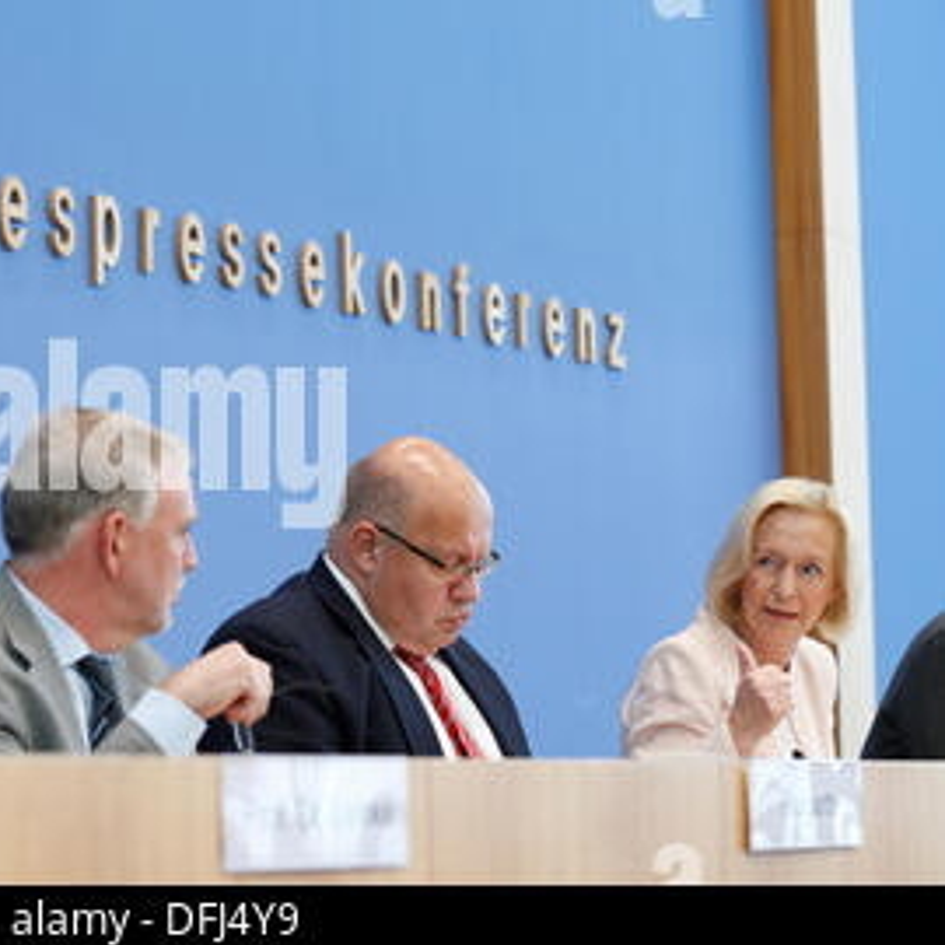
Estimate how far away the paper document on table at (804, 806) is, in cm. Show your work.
Edge pixels: (746, 806), (862, 806)
Real size ≈ 11.5 cm
Size in the image = 862 - 746 = 116 px
Focal length ≈ 4600 px
Distance = focal length * real size / size in the image = 4600 * 11.5 / 116 = 456.0 cm
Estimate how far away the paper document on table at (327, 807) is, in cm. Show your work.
Edge pixels: (221, 814), (409, 814)
Real size ≈ 14.5 cm
Size in the image = 409 - 221 = 188 px
Distance = focal length * real size / size in the image = 4600 * 14.5 / 188 = 354.8 cm
